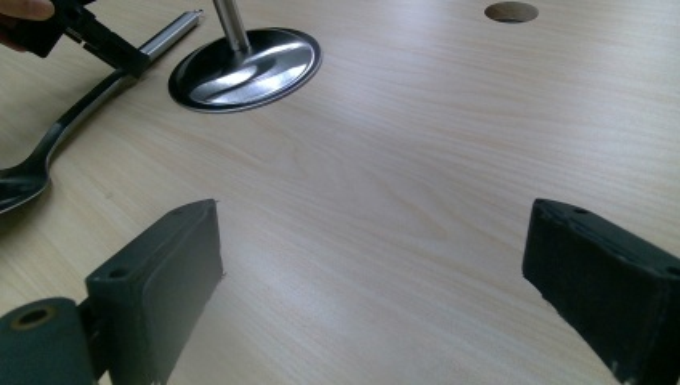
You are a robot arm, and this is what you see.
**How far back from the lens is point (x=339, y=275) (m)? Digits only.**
0.180

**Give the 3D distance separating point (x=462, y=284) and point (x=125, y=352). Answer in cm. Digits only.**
14.5

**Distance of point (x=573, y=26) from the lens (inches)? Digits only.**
12.0

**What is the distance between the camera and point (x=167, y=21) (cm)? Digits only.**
42.9

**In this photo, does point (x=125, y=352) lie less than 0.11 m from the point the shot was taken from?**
yes

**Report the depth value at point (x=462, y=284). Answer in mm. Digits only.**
168

